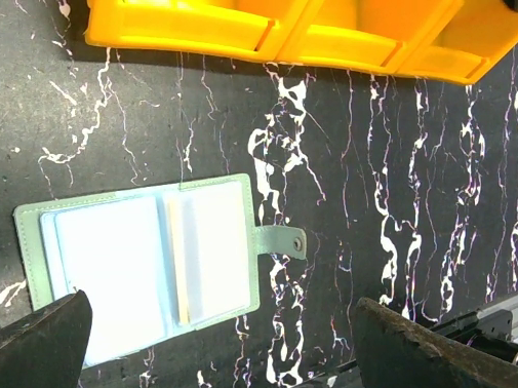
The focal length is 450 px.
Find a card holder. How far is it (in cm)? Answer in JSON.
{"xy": [155, 246], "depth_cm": 28.6}
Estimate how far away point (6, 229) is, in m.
0.242
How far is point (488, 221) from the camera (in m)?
0.524
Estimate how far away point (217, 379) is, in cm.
33.7
